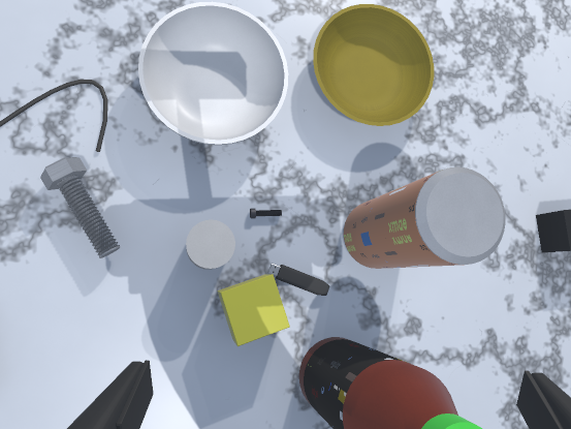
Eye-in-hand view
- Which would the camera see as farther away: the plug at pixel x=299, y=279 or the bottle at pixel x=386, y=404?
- Farther: the plug
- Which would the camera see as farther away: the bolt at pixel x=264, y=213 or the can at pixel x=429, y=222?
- Farther: the bolt
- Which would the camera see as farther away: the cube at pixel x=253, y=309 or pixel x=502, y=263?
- Farther: pixel x=502, y=263
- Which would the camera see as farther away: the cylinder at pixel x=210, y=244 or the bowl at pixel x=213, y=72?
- Farther: the bowl
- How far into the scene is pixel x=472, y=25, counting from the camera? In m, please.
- The camera is 0.434 meters from pixel x=472, y=25.
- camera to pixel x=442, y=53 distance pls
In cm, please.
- Depth: 42.4 centimeters.
